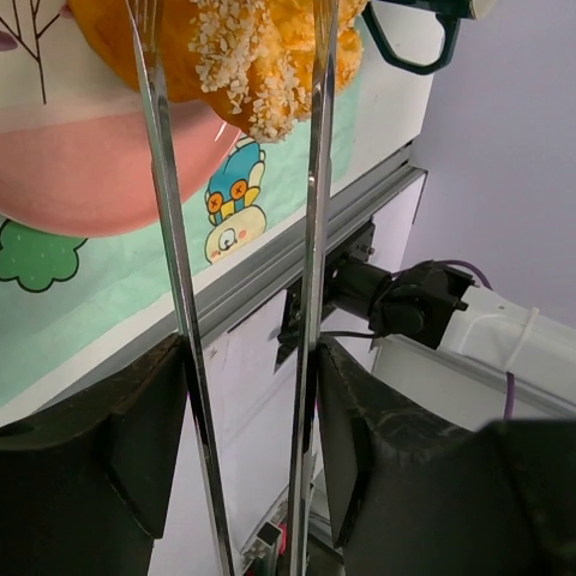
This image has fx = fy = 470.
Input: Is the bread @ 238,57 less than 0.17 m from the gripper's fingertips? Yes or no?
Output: yes
